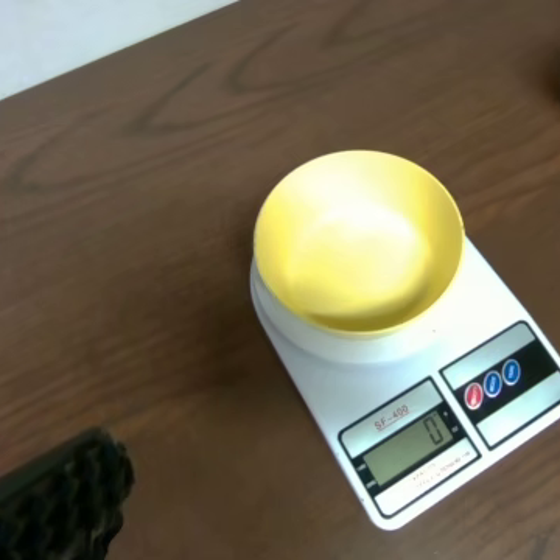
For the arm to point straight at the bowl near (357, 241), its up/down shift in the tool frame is 5 cm down.
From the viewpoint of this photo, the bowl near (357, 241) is 33 cm away.
